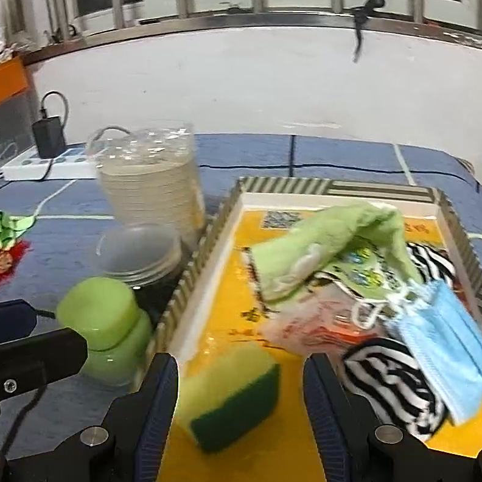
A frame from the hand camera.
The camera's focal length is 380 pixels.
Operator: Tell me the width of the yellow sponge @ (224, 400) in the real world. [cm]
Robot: About 5.8 centimetres
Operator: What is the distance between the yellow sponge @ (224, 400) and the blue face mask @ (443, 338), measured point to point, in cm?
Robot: About 12.7 centimetres
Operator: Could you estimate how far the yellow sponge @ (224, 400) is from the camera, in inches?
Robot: About 6.9 inches
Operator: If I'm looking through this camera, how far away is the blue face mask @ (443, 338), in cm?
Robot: About 18.7 centimetres
